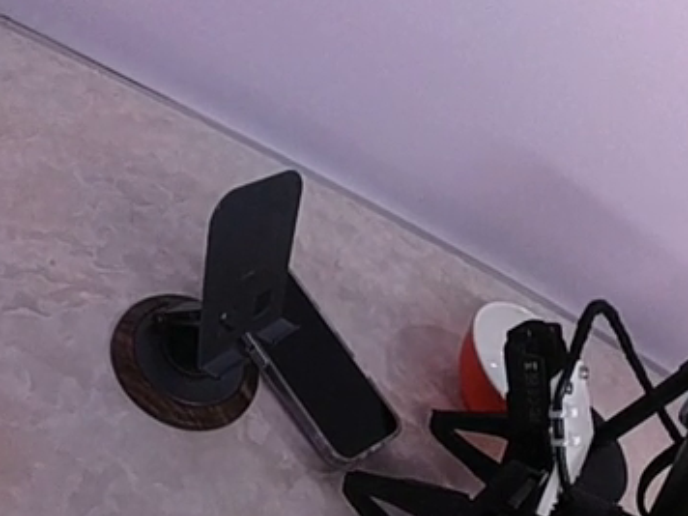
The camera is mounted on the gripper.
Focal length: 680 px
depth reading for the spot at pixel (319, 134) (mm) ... 614
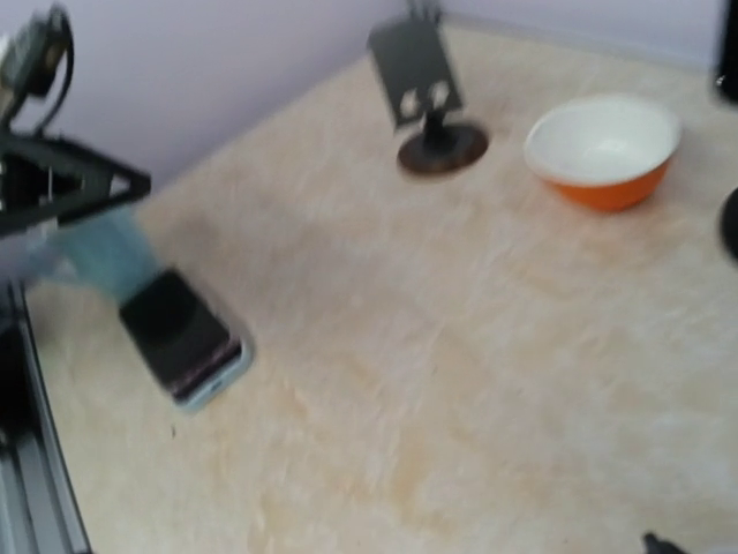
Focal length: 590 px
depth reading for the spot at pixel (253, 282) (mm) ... 539
